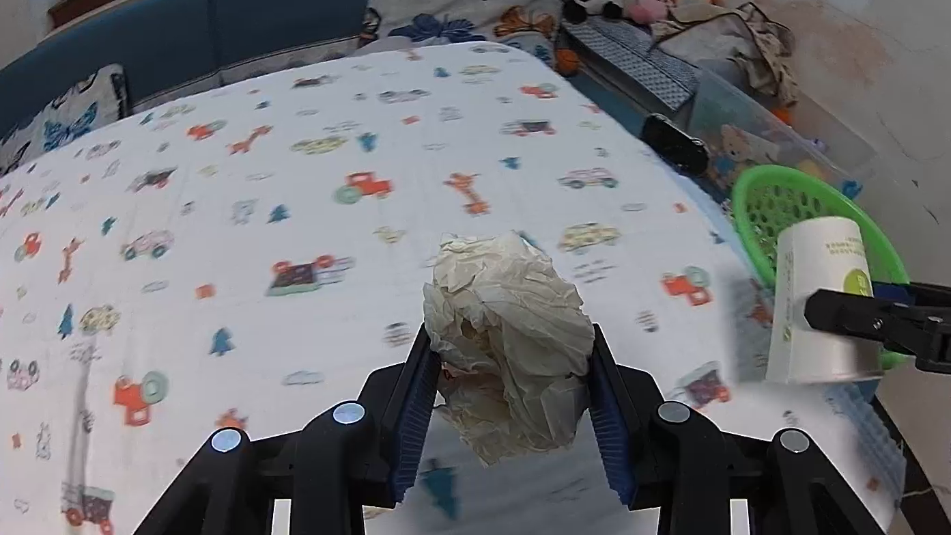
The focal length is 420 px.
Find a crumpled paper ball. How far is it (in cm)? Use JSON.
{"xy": [508, 346], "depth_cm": 9.1}
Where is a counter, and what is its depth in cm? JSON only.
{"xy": [250, 202], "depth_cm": 28.2}
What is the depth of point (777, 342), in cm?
17.3
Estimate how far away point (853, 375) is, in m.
0.13
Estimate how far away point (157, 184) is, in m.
0.28
